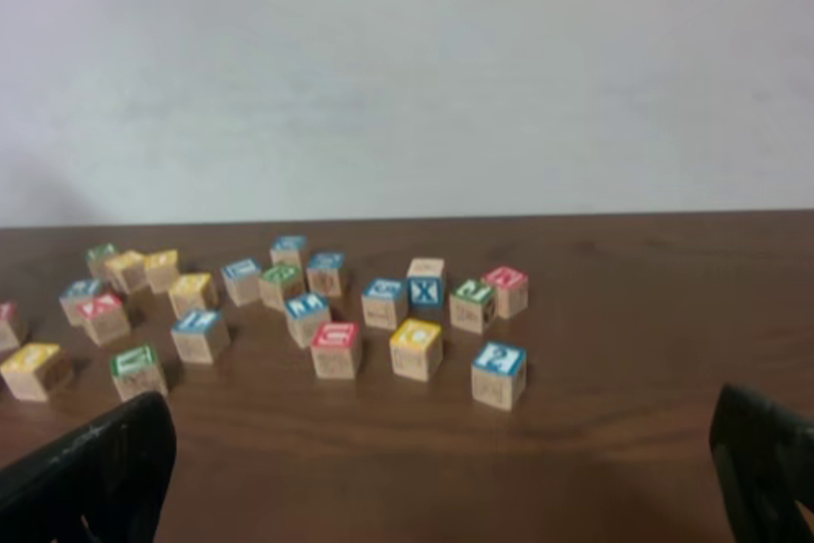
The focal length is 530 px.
Operator: A person faces the camera. To push the yellow block at <417, 332> toward the green block at <138, 357>, which way should they slide it, their left or right?
Robot: right
Operator: Turn the picture a full 360 degrees. Is the yellow block at <417, 332> now to the right or left of the green block at <138, 357>?
Robot: right
